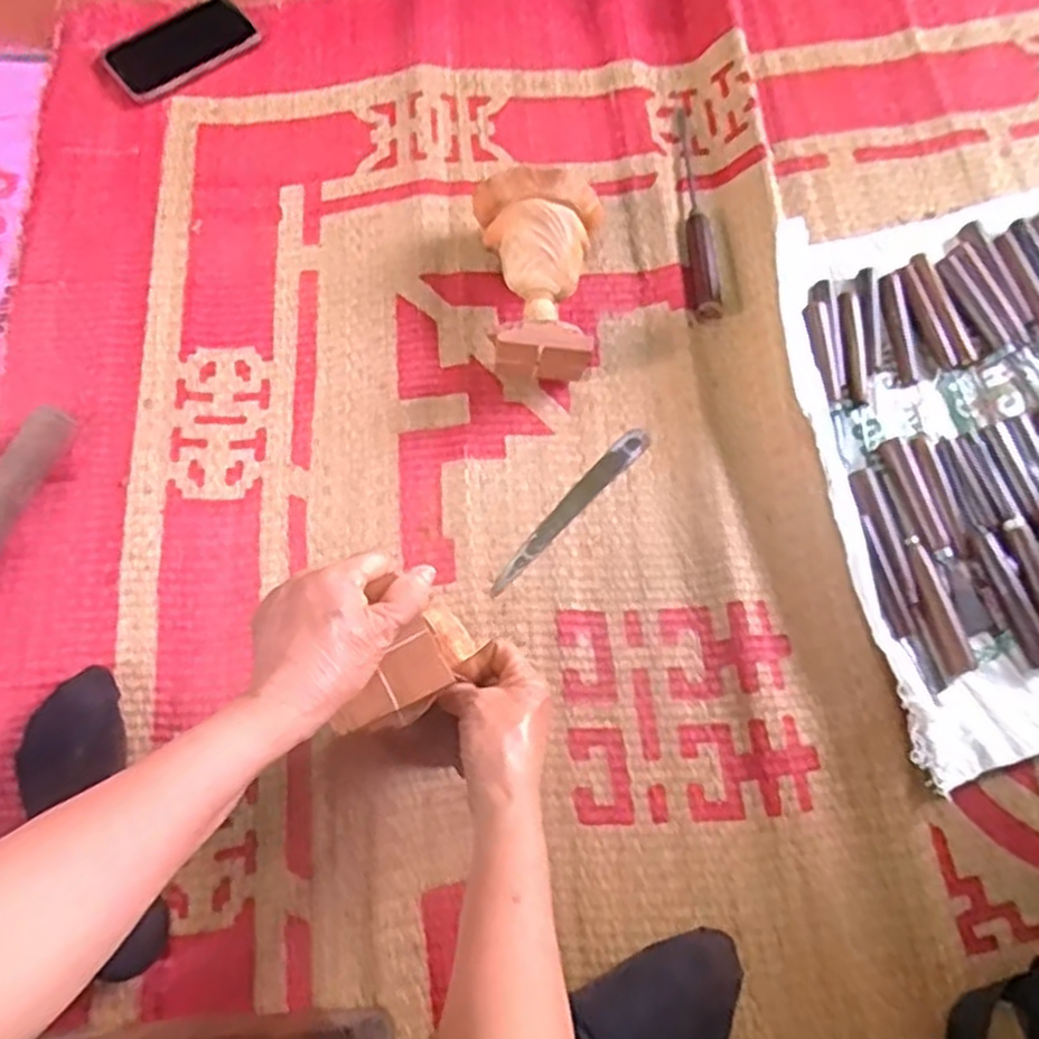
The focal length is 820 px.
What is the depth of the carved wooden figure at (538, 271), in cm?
73.1
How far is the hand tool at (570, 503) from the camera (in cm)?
71.4
